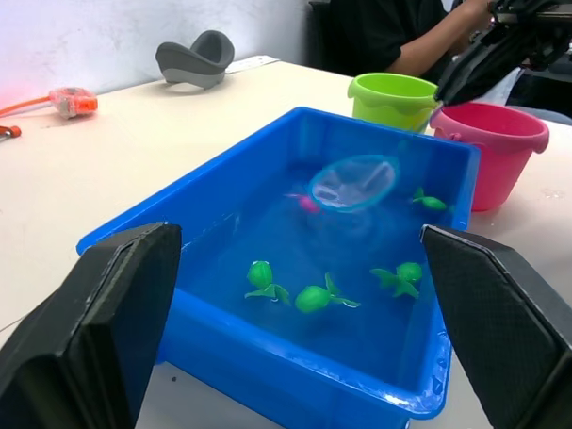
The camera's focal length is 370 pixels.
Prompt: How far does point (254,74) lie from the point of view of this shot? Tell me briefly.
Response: The range from the camera to point (254,74) is 77.5 centimetres.

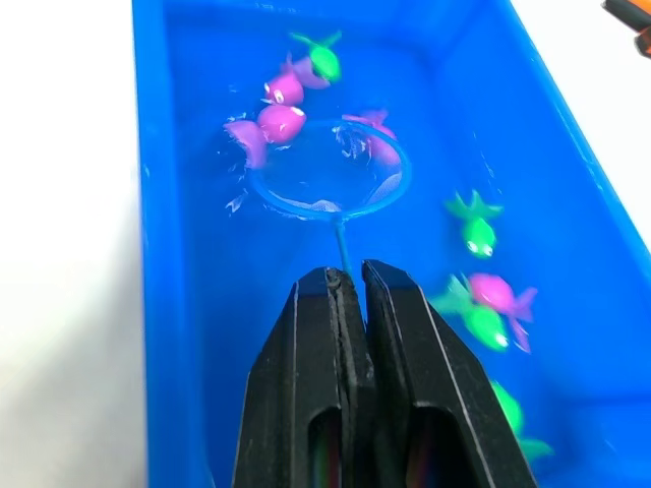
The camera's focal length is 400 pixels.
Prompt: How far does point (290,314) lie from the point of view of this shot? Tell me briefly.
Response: The range from the camera to point (290,314) is 7.1 centimetres.

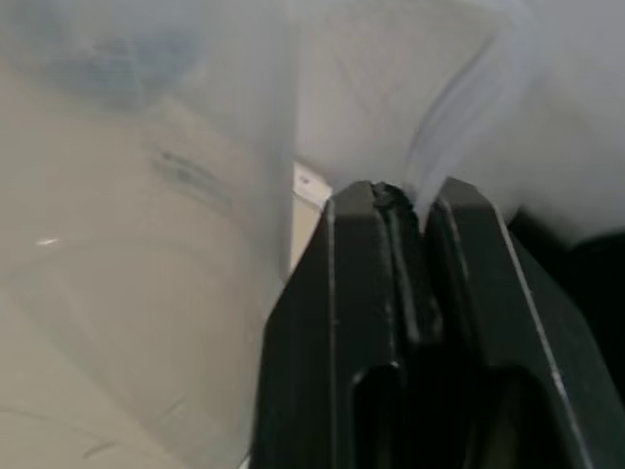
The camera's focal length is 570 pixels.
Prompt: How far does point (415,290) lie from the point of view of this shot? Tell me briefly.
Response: The range from the camera to point (415,290) is 6.5 centimetres.

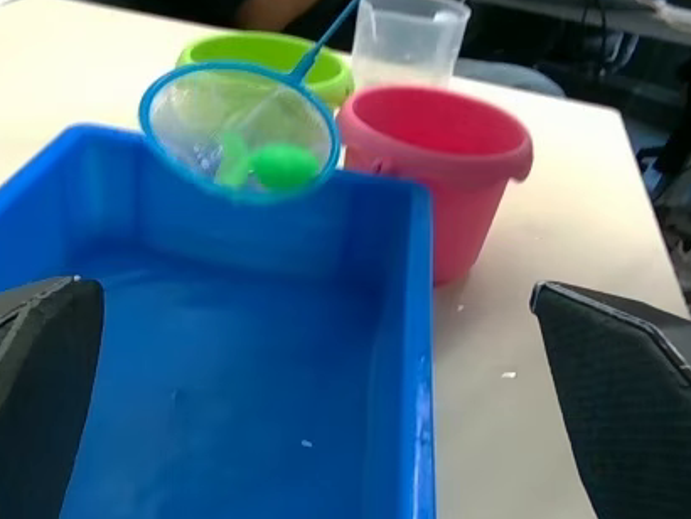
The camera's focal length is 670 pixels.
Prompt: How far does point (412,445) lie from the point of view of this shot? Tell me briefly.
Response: The range from the camera to point (412,445) is 18.9 centimetres.

